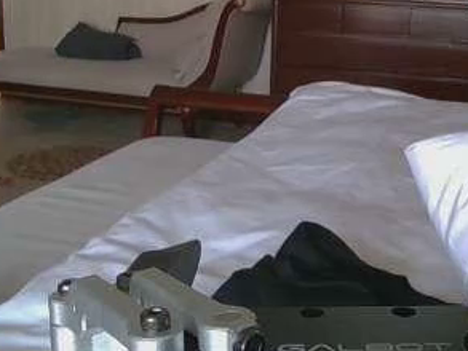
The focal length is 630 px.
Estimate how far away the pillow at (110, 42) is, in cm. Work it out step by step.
True size ≈ 43.3 cm
Edges: (63, 39), (137, 45)
Apparent size = √((137 − 63)² + (45 − 39)²) = 74 px
Depth = focal length × true size ÷ apparent size = 630 × 43.3 ÷ 74 = 368.6 cm
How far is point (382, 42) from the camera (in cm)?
323.9
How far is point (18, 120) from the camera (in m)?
3.721
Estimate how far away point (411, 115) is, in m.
1.539
